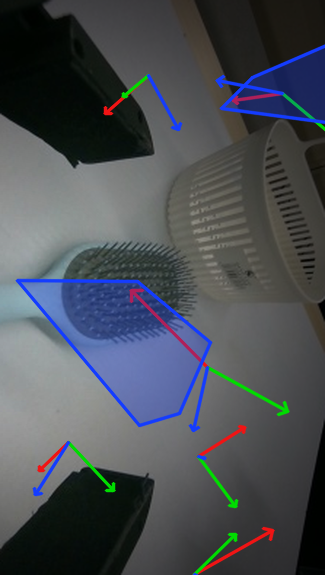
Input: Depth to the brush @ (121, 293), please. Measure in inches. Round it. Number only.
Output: 9
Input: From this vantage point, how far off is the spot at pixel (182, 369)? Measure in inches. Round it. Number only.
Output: 12
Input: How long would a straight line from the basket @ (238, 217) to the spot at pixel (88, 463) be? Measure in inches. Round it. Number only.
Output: 8
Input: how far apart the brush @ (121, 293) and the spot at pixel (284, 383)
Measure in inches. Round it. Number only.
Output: 14
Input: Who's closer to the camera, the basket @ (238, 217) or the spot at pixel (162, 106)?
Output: basket @ (238, 217)
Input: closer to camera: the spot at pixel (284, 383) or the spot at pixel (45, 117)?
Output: spot at pixel (45, 117)
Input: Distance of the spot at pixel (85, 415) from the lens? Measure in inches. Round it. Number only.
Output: 9
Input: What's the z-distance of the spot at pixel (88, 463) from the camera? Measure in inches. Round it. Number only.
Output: 9
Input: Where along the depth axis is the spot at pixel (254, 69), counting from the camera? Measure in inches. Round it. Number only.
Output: 80
